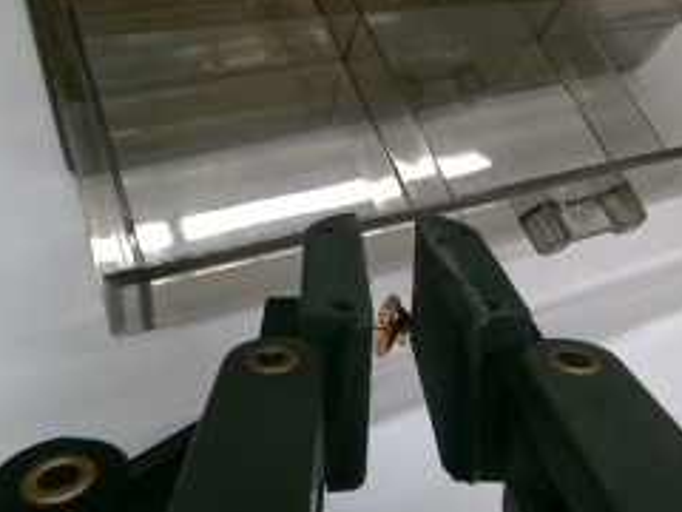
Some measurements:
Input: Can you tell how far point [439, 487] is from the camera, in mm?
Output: 163 mm
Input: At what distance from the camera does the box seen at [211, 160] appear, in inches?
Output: 8 in
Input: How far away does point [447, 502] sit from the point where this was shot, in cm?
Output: 16 cm
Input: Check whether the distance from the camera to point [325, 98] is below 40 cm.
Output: yes
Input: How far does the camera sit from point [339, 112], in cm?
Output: 21 cm
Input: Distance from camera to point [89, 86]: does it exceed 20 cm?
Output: no
